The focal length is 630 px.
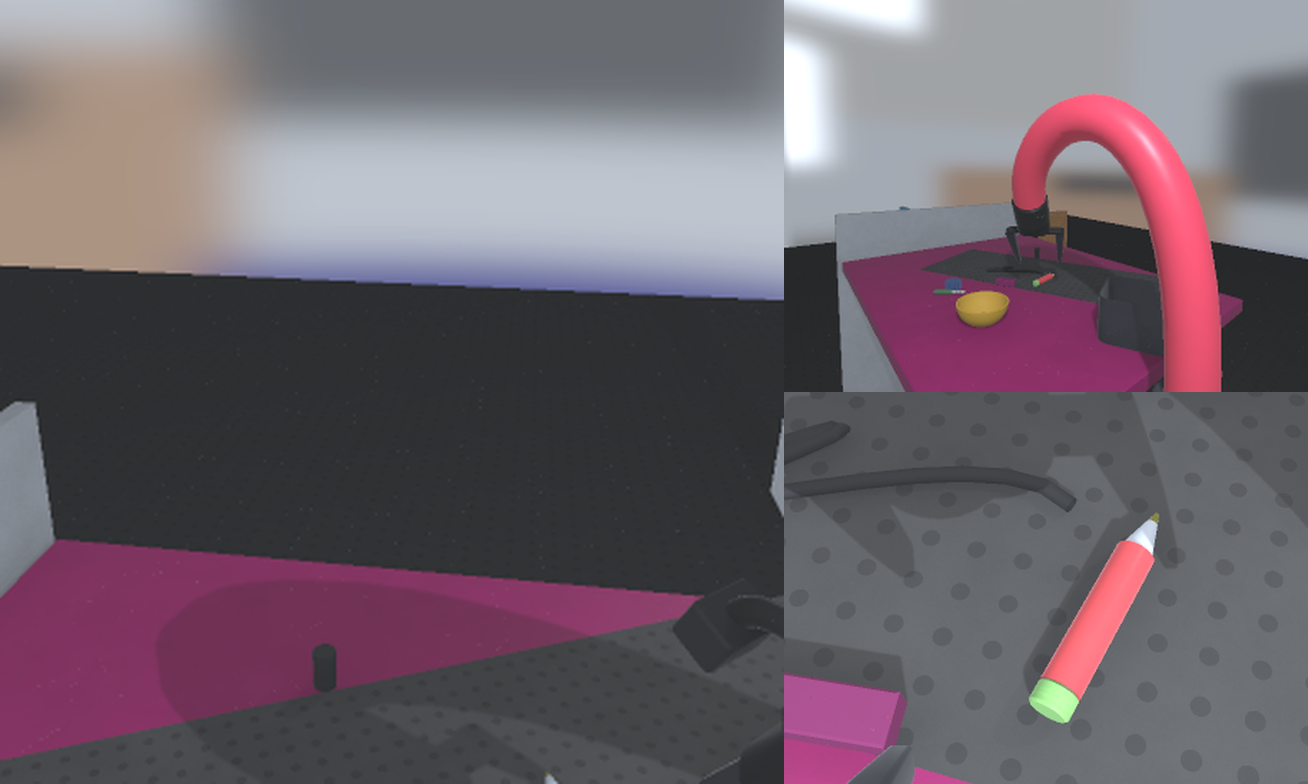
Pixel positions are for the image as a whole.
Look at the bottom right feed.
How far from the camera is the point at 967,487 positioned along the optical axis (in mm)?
260

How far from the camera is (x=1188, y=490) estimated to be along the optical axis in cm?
25.9

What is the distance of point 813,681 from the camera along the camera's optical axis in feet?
0.68

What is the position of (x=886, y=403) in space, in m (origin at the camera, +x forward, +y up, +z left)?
(0.280, 0.083, 0.072)

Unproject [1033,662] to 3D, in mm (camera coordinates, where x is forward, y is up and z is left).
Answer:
(226, -26, 4)

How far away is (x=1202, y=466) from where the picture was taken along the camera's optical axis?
26.5 centimetres

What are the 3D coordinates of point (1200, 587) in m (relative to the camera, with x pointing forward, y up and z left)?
(0.239, 0.000, -0.059)

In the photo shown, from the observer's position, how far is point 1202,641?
0.752ft

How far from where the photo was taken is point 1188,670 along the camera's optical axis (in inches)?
8.83

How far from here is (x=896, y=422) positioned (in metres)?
0.28

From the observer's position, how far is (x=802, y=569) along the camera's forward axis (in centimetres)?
24.3

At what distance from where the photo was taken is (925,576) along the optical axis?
0.24 m
